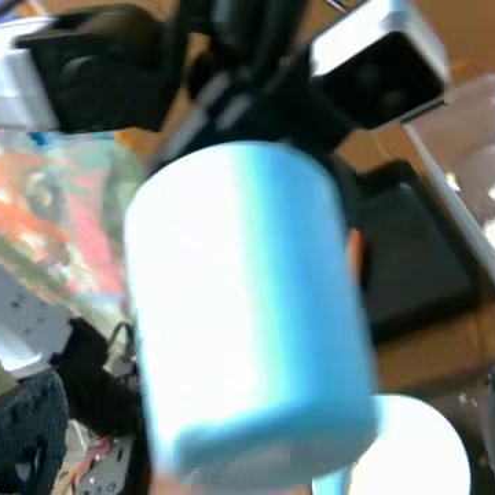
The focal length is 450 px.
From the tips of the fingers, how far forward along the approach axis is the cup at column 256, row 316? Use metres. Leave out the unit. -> 0.021
